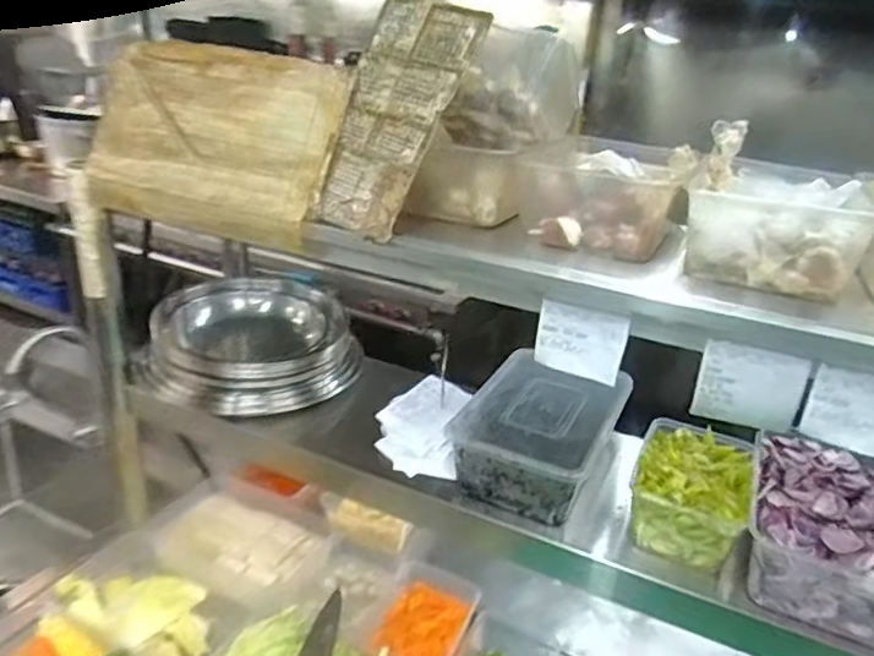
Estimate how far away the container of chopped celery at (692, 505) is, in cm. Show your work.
Edges: (711, 430), (671, 560)
Actual size ≈ 14.7 cm
Size in the image = sqrt((711 - 671)^2 + (560 - 430)^2) = 136 px
Focal length ≈ 680 px
Distance = focal length * actual size / size in the image = 680 * 14.7 / 136 = 73.5 cm
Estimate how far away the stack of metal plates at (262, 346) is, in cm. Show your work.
Edges: (133, 358), (363, 358)
Actual size ≈ 31.2 cm
Size in the image = 363 - 133 = 230 px
Distance = focal length * actual size / size in the image = 680 * 31.2 / 230 = 92.2 cm
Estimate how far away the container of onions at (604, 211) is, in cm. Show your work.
Edges: (519, 174), (687, 206)
Actual size ≈ 16.6 cm
Size in the image = sqrt((687 - 519)^2 + (206 - 174)^2) = 171 px
Distance = focal length * actual size / size in the image = 680 * 16.6 / 171 = 66.0 cm
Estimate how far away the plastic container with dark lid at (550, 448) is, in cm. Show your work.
Edges: (620, 371), (541, 523)
Actual size ≈ 19.9 cm
Size in the image = sqrt((620 - 541)^2 + (523 - 371)^2) = 171 px
Distance = focal length * actual size / size in the image = 680 * 19.9 / 171 = 79.1 cm
